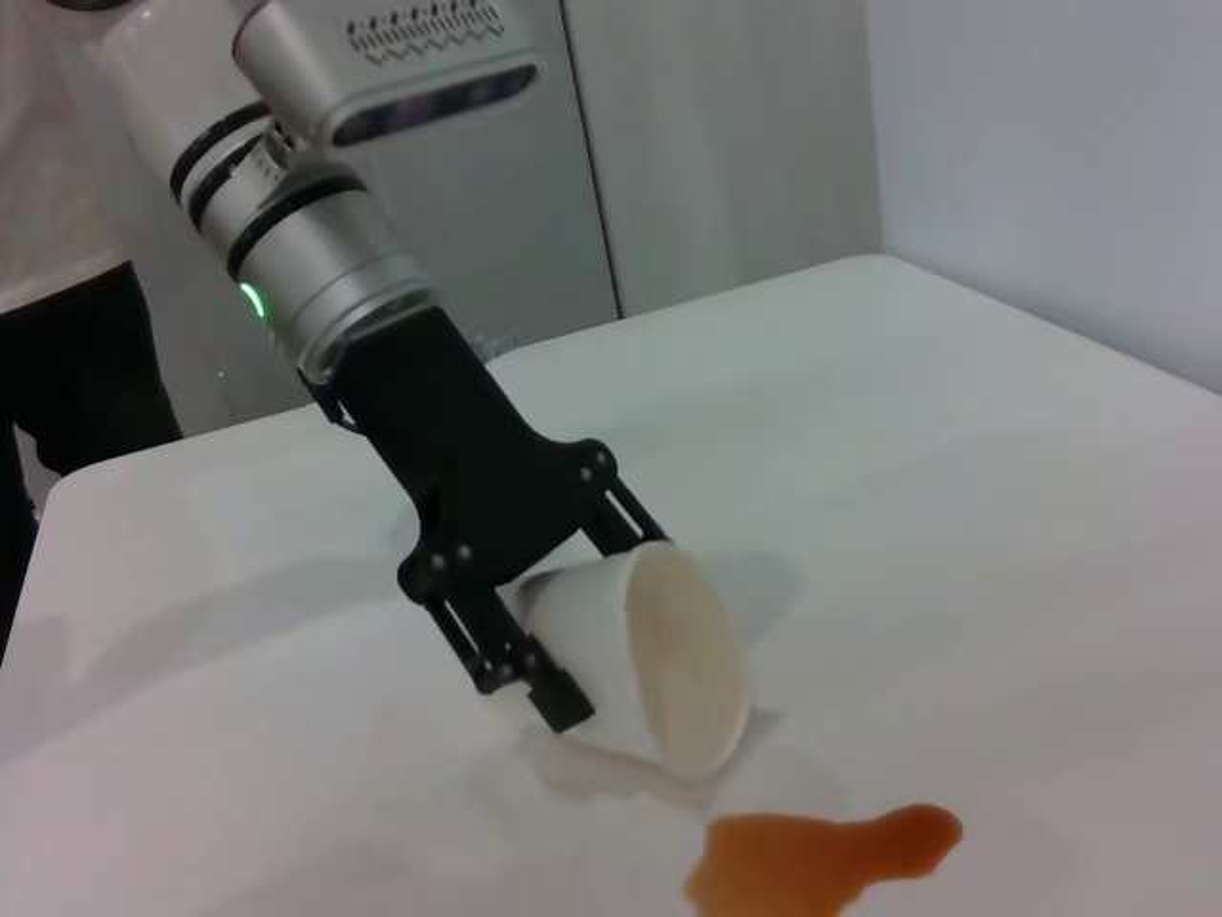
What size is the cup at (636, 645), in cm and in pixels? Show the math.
Actual size ≈ 8.2 cm
Endpoints: (604, 561), (687, 779)
Size in pixels = √((687 - 604)² + (779 - 561)²) = 233 px
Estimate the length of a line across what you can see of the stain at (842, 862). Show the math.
Actual size ≈ 7.8 cm
Endpoints: (694, 871), (944, 856)
Size in pixels = √((944 - 694)² + (871 - 856)²) = 250 px
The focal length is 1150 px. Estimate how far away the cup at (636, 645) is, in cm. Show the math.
Depth = focal length · actual size / size in pixels = 1150 · 8.2 / 233 = 40.5 cm
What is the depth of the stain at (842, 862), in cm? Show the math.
Depth = focal length · actual size / size in pixels = 1150 · 7.8 / 250 = 35.9 cm
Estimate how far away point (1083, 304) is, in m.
0.693
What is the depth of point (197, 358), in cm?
160.2
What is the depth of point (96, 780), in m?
0.457
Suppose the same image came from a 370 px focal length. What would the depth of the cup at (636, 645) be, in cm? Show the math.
Depth = focal length · actual size / size in pixels = 370 · 8.2 / 233 = 13.0 cm
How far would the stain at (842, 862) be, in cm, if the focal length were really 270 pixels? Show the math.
Depth = focal length · actual size / size in pixels = 270 · 7.8 / 250 = 8.4 cm
